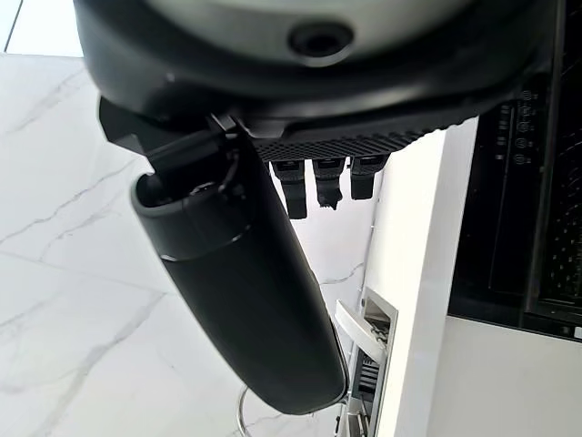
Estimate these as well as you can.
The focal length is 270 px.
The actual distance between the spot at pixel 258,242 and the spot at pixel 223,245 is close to 0.008 m.
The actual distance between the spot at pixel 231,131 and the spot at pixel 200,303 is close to 0.042 m.
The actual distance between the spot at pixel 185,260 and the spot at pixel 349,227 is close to 0.787 m.
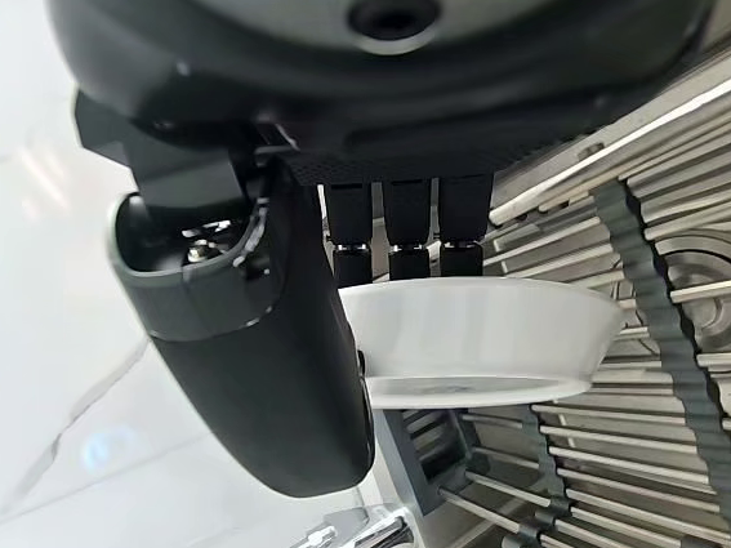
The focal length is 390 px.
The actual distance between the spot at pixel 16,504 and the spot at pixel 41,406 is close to 0.079 m.
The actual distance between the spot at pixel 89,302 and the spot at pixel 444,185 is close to 0.363 m.
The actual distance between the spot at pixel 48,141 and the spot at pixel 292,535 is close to 0.449 m.
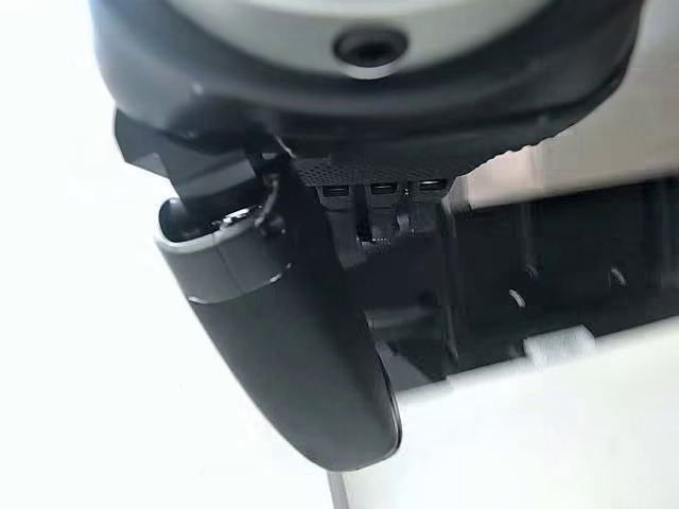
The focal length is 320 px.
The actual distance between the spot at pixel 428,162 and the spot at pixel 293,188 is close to 0.030 m.
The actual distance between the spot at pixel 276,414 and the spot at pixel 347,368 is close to 0.020 m.
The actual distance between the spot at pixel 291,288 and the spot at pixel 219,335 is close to 0.018 m.
